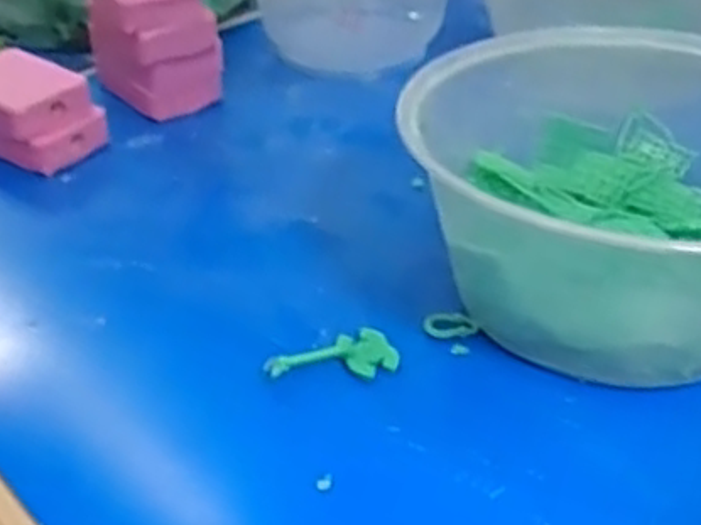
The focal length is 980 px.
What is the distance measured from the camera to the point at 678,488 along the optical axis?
31.1 centimetres

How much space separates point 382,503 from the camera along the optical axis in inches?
12.07

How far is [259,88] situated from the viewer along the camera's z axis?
0.565 metres

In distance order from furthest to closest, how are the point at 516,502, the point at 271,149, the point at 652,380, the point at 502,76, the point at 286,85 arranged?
the point at 286,85
the point at 271,149
the point at 502,76
the point at 652,380
the point at 516,502

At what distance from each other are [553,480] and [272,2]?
0.362 meters

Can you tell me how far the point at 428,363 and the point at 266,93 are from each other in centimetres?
25.1

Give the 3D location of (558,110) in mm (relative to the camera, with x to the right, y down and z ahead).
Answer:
(91, -66, 434)

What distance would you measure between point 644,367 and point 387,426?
9.1 cm

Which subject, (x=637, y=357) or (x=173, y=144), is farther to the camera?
(x=173, y=144)

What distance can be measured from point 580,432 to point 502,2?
28.7cm

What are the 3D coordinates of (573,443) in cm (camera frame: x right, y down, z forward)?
(7.4, 6.0, 32.9)

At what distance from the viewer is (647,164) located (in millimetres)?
419

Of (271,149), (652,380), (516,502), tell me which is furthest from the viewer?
(271,149)

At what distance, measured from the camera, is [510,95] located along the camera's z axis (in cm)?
42.1

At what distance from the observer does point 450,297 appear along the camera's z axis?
393 millimetres

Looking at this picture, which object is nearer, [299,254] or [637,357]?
[637,357]

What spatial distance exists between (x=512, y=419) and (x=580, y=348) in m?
0.033

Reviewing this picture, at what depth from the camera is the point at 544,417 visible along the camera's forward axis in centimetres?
33.9

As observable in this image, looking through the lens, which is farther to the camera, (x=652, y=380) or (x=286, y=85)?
(x=286, y=85)

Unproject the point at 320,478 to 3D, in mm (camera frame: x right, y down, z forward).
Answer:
(-10, 70, 313)

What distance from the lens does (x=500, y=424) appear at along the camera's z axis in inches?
13.24

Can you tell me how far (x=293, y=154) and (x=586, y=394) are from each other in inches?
8.43

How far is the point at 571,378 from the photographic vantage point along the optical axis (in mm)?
352
